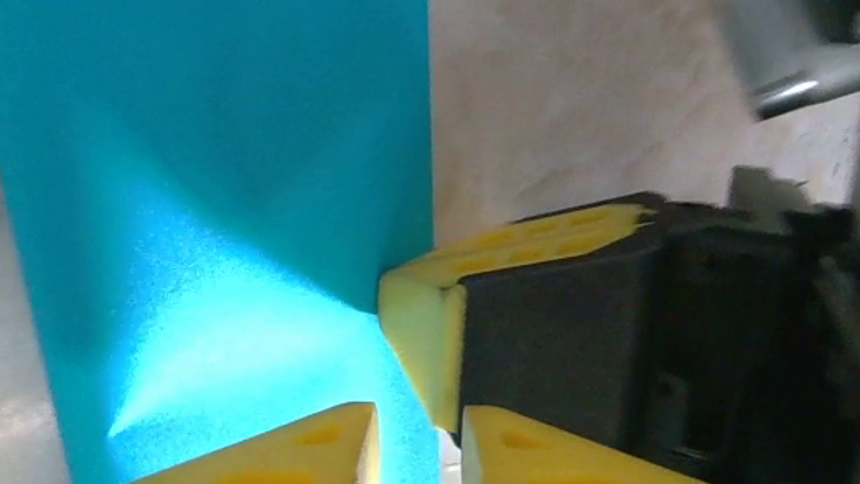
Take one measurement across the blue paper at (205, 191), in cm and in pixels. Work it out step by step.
Actual span: about 8.8 cm
Endpoints: (8, 196), (429, 186)
Span in the image = sqrt((429 - 8)^2 + (196 - 186)^2) = 421 px
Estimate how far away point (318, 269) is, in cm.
15.0
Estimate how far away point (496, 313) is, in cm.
12.5
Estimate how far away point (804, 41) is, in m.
0.100
